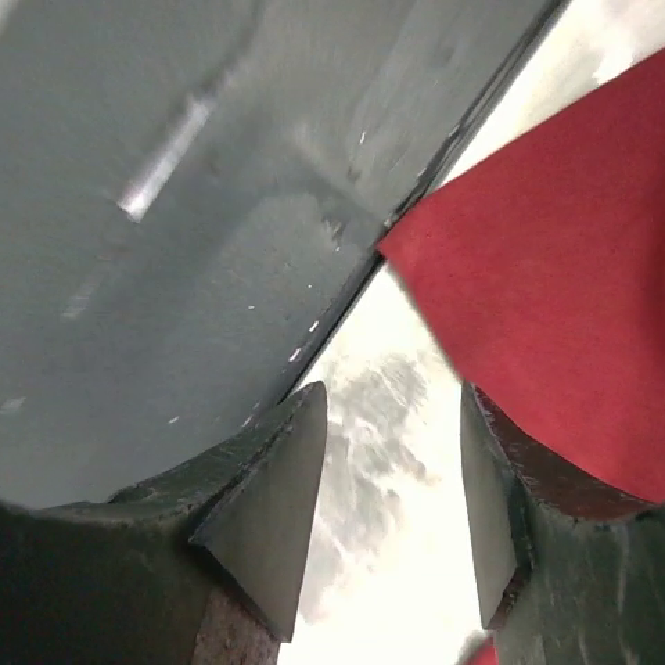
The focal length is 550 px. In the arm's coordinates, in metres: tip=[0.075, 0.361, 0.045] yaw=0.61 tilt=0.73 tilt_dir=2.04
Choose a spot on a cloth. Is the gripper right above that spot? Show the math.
Cloth: at (628, 276)
Spot straight below the gripper: (384, 373)
Error right in the picture ≈ 0.078 m
Error up in the picture ≈ 0.032 m
Picture right, in the arm's axes = (cos(yaw), sin(yaw)) = (cos(0.61), sin(0.61)) = (0.820, 0.573)
Picture up, in the arm's axes = (-sin(yaw), cos(yaw)) = (-0.573, 0.820)
Move = error right × picture right + error up × picture up = 0.078 × (0.820, 0.573) + 0.032 × (-0.573, 0.820) = (0.046, 0.071) m
Goal = tip + move = (0.075, 0.361) + (0.046, 0.071) = (0.121, 0.432) m
Length of the move = √(0.046² + 0.071²) = 0.085 m
Lined up (within 0.02 m)? 0.085 ≥ 0.02, so no
